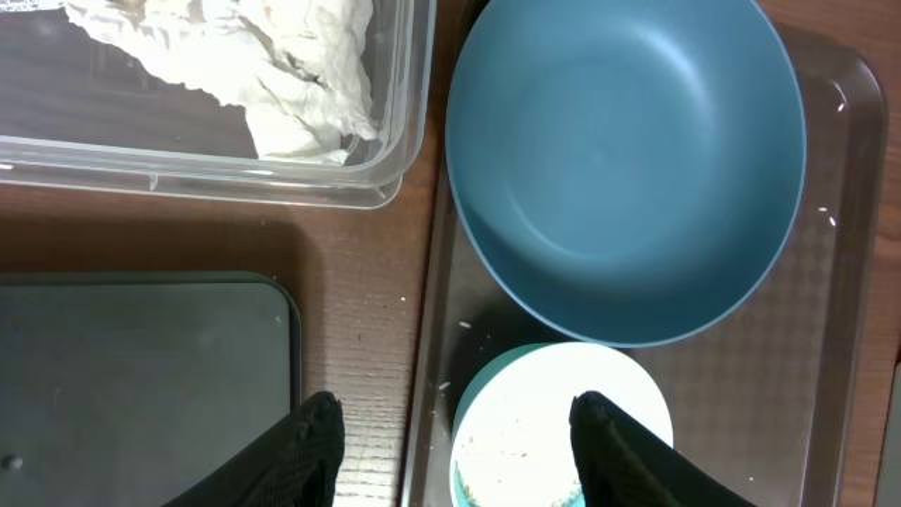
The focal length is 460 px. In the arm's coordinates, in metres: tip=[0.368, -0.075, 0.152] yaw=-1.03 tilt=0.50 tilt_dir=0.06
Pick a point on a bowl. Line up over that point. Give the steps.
Bowl: at (530, 382)
Going straight down, the gripper lands at: (380, 310)
Gap right in the image ~ 0.080 m
Gap up in the image ~ -0.039 m
Image right, in the arm's axes = (cos(yaw), sin(yaw)) = (cos(-1.03), sin(-1.03)) = (0.515, -0.857)
Image up, in the arm's axes = (-sin(yaw), cos(yaw)) = (0.857, 0.515)
Move = gap right * image right + gap up * image up = 0.080 * (0.515, -0.857) + (-0.039) * (0.857, 0.515) = (0.008, -0.089) m
Target = tip + move = (0.368, -0.075) + (0.008, -0.089) = (0.376, -0.164) m
Length of the move = sqrt(0.008**2 + (-0.089)**2) = 0.089 m
Lined up to begin with (within 0.02 m)? 0.089 >= 0.02, so no
